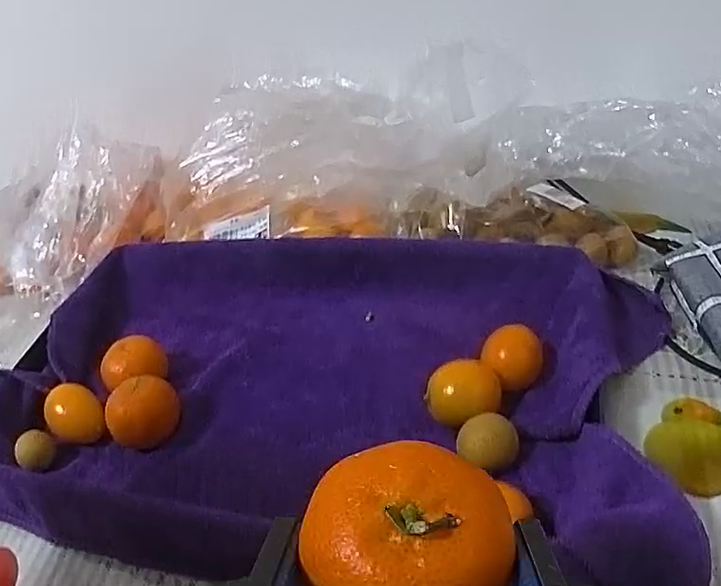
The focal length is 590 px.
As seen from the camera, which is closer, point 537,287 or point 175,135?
point 537,287

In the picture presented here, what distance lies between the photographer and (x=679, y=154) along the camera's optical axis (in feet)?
0.984

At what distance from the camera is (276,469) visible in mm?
266

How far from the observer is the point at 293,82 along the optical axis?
0.421m

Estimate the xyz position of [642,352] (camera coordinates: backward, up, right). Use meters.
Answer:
(-0.300, -0.030, 0.157)

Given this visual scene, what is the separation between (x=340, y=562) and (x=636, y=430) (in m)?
0.215

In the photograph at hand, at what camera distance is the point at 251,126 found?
0.427 meters

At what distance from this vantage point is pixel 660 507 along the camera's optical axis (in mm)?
178

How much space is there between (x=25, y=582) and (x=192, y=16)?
0.430 m

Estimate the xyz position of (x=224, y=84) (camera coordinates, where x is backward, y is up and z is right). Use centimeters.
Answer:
(-47.1, 18.0, -11.7)

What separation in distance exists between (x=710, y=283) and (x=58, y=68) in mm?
576

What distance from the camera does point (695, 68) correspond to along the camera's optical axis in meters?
0.370

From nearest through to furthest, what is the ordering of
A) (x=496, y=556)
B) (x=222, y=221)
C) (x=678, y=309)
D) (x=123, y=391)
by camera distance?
(x=496, y=556) → (x=123, y=391) → (x=678, y=309) → (x=222, y=221)

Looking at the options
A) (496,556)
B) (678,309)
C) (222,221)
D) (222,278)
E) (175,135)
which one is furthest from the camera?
(175,135)

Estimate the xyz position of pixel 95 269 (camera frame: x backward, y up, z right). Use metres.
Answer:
(-0.395, 0.022, -0.191)

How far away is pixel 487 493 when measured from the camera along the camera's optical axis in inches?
4.04

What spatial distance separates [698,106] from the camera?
28.0cm

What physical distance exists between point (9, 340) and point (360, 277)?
28.6 cm

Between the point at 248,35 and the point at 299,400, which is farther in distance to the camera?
the point at 248,35

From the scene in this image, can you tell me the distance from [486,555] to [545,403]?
184 millimetres

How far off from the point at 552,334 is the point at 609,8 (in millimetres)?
255

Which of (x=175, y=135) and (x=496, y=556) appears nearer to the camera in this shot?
(x=496, y=556)

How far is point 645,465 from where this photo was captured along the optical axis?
0.198m
